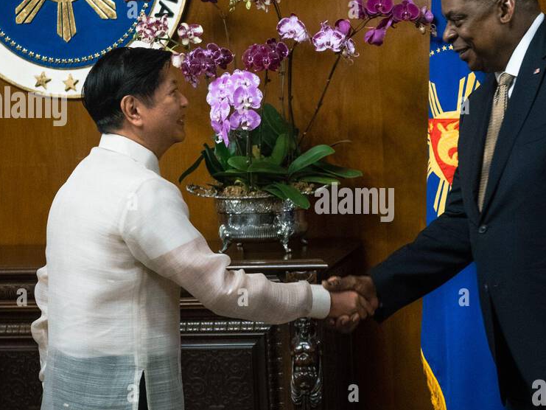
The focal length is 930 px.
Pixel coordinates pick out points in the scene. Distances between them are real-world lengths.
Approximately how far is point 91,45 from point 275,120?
2.96ft

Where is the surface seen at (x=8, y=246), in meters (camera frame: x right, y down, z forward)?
(-1.04, 0.17, 3.76)

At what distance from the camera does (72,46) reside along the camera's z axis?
3.71m

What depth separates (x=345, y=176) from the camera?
3185mm

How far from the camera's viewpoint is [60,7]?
3722mm

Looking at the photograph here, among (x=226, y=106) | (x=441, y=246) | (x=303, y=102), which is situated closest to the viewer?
(x=441, y=246)

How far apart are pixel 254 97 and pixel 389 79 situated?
0.74 metres

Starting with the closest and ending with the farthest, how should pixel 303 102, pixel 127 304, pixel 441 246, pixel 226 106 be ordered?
pixel 127 304, pixel 441 246, pixel 226 106, pixel 303 102

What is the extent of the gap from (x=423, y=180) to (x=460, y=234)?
113cm

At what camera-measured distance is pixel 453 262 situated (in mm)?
2446

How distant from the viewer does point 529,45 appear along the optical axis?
205 cm

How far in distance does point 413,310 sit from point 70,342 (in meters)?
1.89

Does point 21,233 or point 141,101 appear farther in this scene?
point 21,233

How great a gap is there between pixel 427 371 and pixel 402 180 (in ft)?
2.55

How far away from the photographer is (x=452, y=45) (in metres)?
2.20

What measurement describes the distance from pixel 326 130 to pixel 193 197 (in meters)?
0.59

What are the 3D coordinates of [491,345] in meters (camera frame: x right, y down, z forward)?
(0.50, 0.32, 2.07)

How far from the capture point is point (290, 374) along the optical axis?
3025 mm

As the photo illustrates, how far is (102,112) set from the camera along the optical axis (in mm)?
2050

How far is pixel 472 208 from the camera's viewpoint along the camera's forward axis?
211 cm

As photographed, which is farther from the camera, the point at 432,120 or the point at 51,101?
the point at 51,101

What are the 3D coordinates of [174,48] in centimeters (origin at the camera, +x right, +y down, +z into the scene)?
(-37, -59, 354)

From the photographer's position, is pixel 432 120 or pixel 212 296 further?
pixel 432 120
